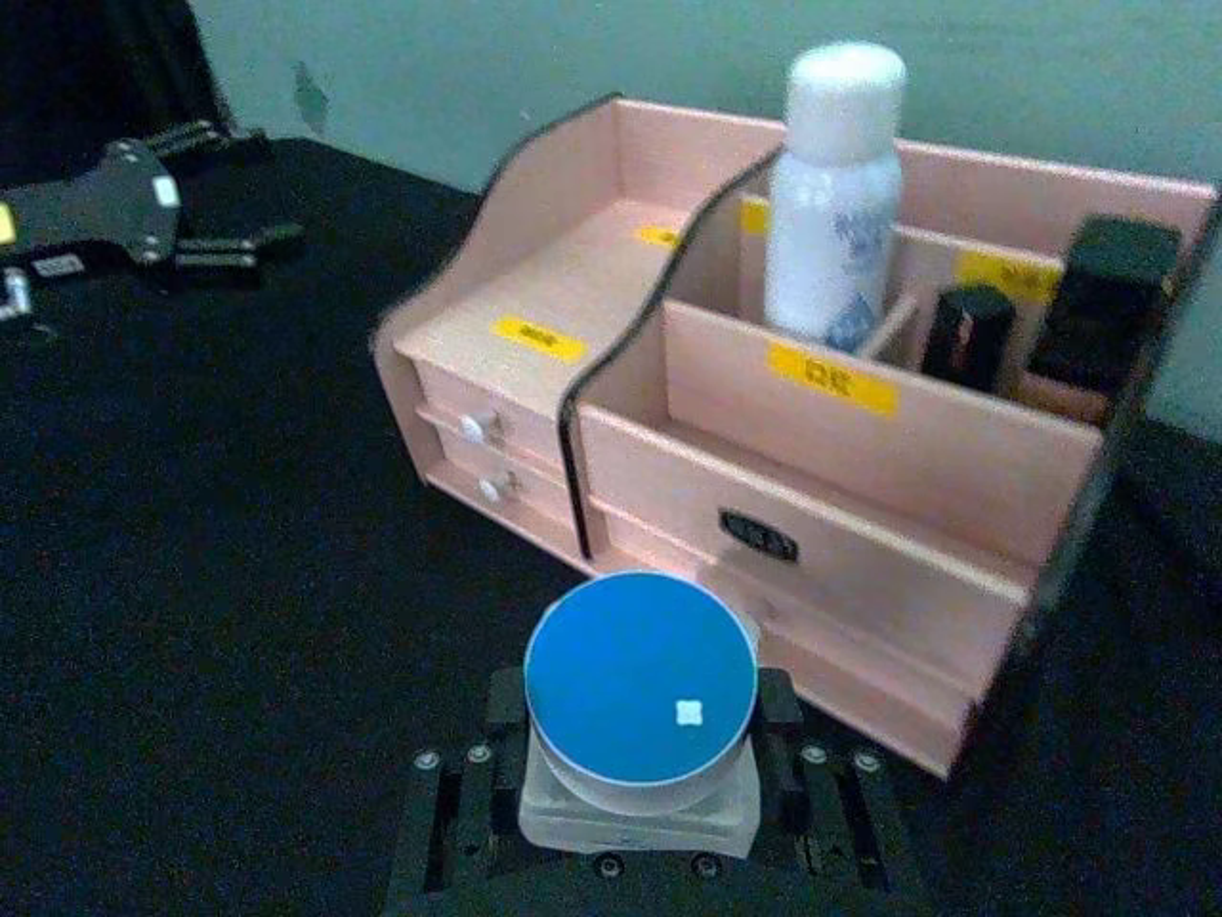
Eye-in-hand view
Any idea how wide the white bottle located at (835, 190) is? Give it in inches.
1.7
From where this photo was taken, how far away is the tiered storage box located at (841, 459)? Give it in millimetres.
288
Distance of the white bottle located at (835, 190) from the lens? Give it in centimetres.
24.2
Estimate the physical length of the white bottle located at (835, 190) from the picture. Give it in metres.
0.098
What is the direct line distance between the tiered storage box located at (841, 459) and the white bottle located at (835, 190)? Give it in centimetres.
10.0
